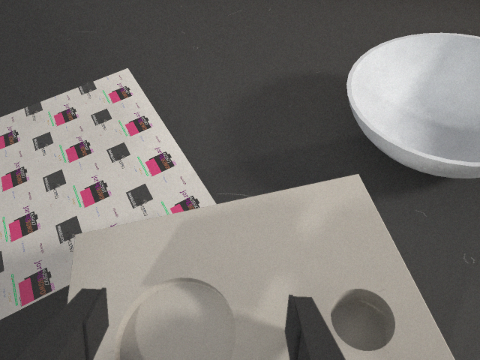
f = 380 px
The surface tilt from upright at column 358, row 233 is 90°.
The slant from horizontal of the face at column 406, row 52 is 65°.
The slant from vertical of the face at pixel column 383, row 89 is 46°.
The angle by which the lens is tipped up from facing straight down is 40°.
